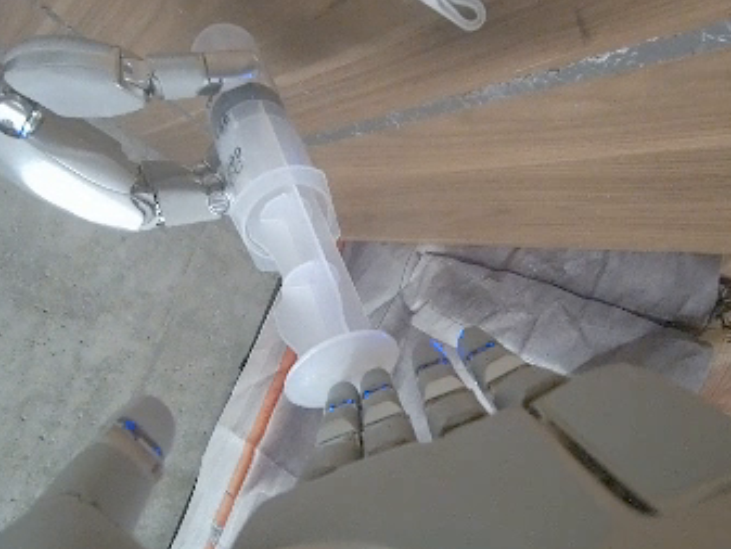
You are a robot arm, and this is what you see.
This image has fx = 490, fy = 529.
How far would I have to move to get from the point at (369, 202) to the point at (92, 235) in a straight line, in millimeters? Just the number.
482
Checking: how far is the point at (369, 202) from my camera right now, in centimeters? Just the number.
71.9
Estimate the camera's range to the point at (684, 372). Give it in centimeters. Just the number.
44.8
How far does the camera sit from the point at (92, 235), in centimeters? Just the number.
83.5
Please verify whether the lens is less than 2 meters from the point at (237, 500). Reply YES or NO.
YES
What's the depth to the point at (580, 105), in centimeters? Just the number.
38.6
